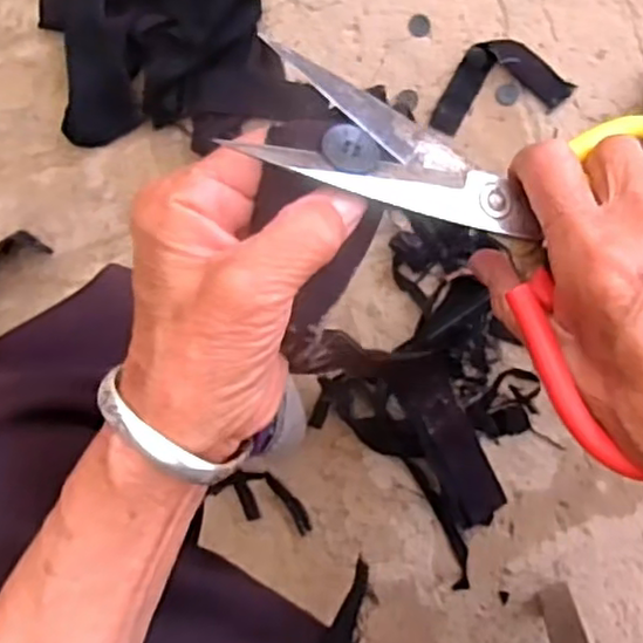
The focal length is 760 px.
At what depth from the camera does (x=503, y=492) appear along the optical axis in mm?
732

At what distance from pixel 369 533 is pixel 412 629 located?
0.11 m

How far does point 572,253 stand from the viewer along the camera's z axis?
24.9cm

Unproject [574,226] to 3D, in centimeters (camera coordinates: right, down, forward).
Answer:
(8.6, -3.2, 24.8)

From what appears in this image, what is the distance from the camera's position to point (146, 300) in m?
0.26

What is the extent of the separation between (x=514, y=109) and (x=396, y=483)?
1.253 ft

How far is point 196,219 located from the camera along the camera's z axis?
252 millimetres

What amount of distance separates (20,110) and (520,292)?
68.6 centimetres

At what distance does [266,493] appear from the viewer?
77.8 centimetres

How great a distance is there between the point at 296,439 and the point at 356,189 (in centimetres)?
49.3

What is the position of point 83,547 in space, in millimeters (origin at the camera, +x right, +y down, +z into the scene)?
(-79, 75, 272)

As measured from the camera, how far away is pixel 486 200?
271mm

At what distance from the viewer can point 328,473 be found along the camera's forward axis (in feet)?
2.50

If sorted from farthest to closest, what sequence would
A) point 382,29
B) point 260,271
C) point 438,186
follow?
point 382,29 > point 438,186 > point 260,271

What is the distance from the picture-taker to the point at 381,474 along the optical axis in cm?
75.4

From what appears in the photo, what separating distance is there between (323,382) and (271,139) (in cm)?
50.1

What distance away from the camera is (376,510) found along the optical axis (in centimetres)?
75.2

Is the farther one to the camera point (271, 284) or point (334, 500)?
point (334, 500)

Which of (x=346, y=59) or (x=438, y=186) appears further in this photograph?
(x=346, y=59)

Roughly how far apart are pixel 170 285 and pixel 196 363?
0.03 metres

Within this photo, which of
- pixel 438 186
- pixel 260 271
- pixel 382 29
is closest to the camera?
pixel 260 271

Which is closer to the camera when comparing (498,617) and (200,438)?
(200,438)

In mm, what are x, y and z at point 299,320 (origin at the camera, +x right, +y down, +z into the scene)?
(-7, -1, 275)
